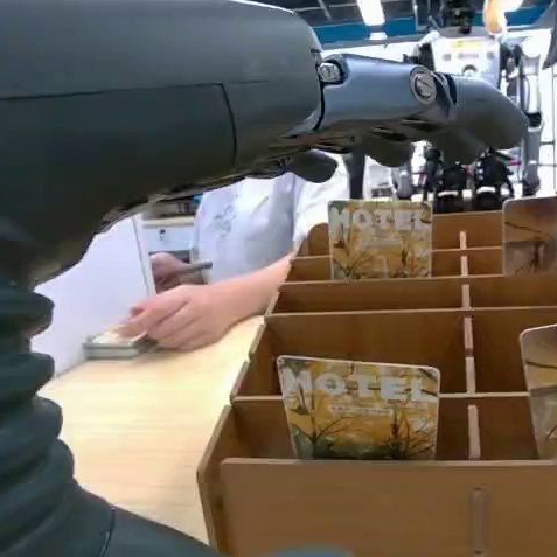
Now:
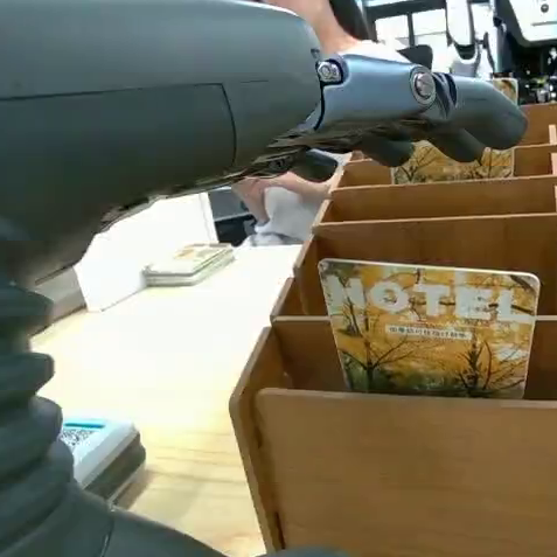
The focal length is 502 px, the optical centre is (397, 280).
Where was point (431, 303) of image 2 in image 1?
[362, 388]
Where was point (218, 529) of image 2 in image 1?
out of view
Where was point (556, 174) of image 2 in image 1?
[464, 275]
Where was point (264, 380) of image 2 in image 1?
[224, 450]
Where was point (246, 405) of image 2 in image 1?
[211, 473]
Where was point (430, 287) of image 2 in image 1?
[361, 377]
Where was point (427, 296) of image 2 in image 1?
[359, 383]
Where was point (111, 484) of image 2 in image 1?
hidden
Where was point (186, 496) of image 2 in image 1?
out of view
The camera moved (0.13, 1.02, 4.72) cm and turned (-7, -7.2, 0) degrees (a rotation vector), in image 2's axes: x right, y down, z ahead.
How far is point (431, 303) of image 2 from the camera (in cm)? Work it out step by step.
Same point in image 1: (362, 388)
Lens distortion: small
With the camera's turn undone = (362, 388) rotated by (7, 7.2, 0) degrees = (425, 325)
Shift in y = 325 − 303 = 22 px
Pixels from centre = 325 − 280 = 45 px
Depth = (focal length × move down − pixels from centre × move ahead) / shift = (502 × 1.02 − 45 × 4.72) / 22 = (512.04 − 212.4) / 22 = 299.64 / 22 = 13.6 cm
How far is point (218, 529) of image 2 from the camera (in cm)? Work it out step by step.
Same point in image 1: out of view, so can't triangulate
Estimated depth ≈ 20.0 cm
